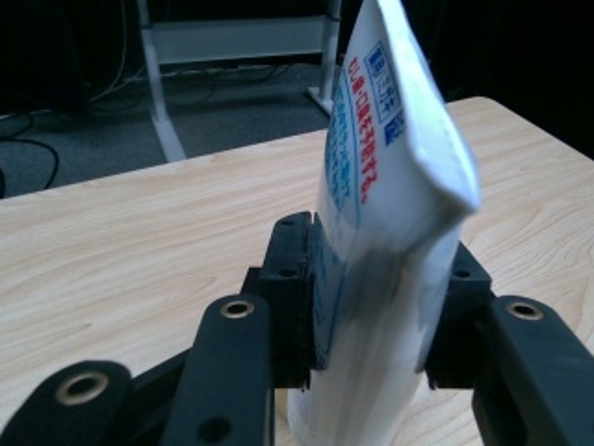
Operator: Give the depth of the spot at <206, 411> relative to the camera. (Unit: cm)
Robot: Roughly 5.1 cm.
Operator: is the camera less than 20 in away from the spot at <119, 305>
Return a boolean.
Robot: true
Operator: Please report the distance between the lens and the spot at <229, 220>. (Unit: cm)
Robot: 39.6 cm, roughly.
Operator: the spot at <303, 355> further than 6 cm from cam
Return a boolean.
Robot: true
